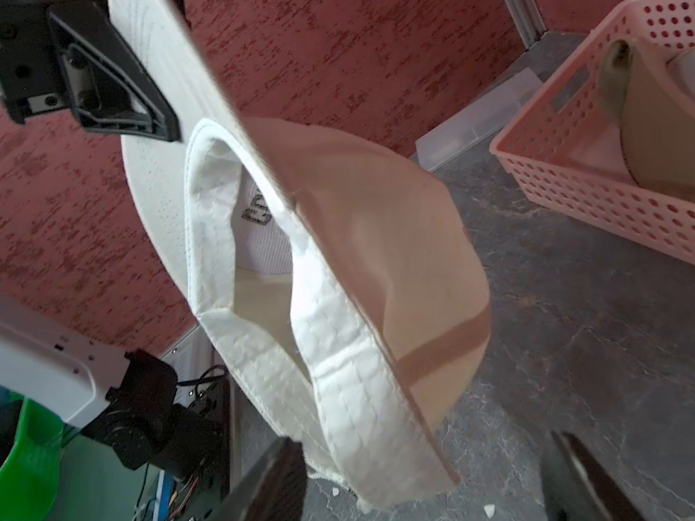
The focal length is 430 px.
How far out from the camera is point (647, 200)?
294 millimetres

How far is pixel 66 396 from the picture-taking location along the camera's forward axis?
0.470 metres

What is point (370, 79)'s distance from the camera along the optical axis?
29.04 inches

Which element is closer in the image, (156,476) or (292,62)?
(156,476)

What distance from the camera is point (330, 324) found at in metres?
0.147

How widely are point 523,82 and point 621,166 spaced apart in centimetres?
23.6

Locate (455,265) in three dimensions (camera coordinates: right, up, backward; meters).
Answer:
(0.049, -0.002, -0.192)

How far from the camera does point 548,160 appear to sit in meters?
0.468

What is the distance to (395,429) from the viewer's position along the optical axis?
0.500 ft

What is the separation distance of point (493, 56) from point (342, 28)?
295 millimetres

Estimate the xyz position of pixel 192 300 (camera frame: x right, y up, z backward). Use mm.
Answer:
(-92, -21, -287)

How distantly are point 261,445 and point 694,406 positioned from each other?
0.438 meters

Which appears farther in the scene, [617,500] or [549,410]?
[549,410]

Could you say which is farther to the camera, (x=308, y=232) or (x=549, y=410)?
(x=549, y=410)

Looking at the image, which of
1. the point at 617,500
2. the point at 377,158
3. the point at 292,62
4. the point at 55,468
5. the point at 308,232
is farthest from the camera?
the point at 55,468

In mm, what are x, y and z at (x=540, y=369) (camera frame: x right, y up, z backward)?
(165, -87, -357)

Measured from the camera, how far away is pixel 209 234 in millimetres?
264

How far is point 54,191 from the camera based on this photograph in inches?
28.43

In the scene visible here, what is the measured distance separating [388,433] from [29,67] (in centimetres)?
25.5

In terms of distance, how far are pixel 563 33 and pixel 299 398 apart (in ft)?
2.409

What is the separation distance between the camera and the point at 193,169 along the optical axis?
236mm

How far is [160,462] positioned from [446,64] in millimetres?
696

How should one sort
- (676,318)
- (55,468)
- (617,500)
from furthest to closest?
1. (55,468)
2. (676,318)
3. (617,500)
